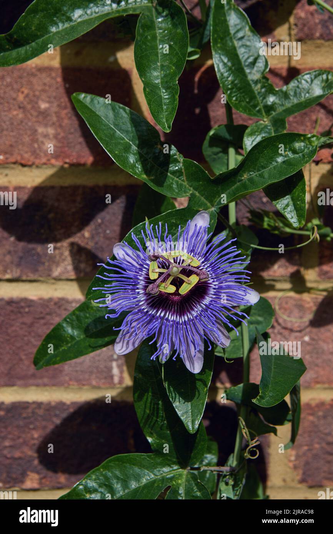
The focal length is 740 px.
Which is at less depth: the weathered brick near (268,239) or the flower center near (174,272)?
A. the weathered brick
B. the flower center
B
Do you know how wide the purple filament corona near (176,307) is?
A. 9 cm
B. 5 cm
A
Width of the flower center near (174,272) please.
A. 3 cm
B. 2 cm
A
